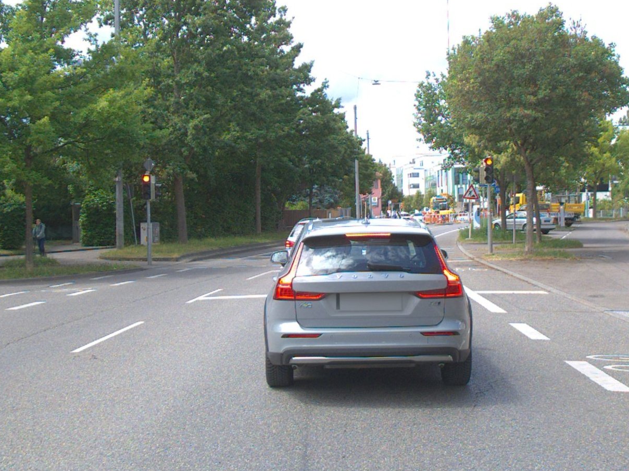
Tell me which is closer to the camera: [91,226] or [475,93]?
[475,93]

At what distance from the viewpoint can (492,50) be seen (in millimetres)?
25032

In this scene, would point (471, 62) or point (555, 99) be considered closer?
point (555, 99)

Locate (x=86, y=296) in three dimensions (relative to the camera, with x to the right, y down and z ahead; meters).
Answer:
(-5.18, 1.31, 19.21)

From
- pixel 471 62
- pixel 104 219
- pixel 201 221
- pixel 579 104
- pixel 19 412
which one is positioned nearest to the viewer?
pixel 19 412

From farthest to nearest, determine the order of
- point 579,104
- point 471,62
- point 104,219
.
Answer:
point 104,219, point 471,62, point 579,104

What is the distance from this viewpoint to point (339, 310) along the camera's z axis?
686 centimetres

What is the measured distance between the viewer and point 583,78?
23.9 metres

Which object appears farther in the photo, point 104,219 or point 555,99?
point 104,219

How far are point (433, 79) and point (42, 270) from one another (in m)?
23.1

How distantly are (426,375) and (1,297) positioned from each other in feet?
47.0

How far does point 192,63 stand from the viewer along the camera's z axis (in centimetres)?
3847

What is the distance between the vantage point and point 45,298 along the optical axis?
18700 millimetres

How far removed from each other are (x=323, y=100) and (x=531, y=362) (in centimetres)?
4387

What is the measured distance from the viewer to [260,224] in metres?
51.0

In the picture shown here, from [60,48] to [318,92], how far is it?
82.7 feet

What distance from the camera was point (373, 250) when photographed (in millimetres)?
8627

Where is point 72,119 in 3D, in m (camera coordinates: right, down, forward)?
(-7.30, -3.32, 25.31)

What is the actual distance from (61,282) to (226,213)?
1230 inches

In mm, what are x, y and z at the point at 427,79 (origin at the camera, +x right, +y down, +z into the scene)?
(5699, -7541, 42372)

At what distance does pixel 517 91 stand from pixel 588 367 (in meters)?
16.6

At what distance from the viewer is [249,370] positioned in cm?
860

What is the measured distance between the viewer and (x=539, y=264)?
23438 millimetres
